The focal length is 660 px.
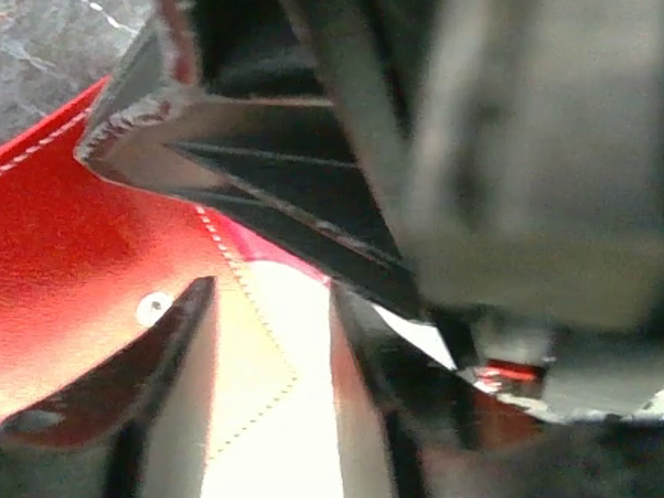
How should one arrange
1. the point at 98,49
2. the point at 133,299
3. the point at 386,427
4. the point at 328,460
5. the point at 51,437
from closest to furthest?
1. the point at 51,437
2. the point at 386,427
3. the point at 98,49
4. the point at 133,299
5. the point at 328,460

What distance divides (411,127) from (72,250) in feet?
0.395

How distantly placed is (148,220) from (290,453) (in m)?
0.129

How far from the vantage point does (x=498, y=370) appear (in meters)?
0.088

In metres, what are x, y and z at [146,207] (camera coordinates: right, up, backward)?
(-0.045, 0.010, -0.156)

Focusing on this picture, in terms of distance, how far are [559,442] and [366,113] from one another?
2.5 centimetres

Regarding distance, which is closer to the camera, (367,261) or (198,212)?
(367,261)

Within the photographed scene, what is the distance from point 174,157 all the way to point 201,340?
3.7 cm

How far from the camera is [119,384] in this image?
0.086 m

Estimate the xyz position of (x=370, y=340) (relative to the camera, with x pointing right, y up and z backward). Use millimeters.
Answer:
(6, -15, -108)

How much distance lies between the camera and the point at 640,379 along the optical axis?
0.219 feet

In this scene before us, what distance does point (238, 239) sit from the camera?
0.181 metres

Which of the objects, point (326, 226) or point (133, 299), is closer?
point (326, 226)

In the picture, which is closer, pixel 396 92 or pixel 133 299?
pixel 396 92

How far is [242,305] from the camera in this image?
196 mm

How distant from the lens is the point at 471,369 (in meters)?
0.091

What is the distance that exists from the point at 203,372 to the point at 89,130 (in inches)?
2.11

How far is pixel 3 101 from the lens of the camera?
0.134 meters

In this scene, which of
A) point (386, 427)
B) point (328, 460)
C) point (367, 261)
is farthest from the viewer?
point (328, 460)

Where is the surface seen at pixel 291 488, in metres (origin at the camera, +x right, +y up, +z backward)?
(-0.017, -0.094, -0.264)

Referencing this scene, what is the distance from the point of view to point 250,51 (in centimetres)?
5.5

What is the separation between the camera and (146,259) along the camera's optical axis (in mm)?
162

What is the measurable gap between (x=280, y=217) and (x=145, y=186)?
0.099 feet
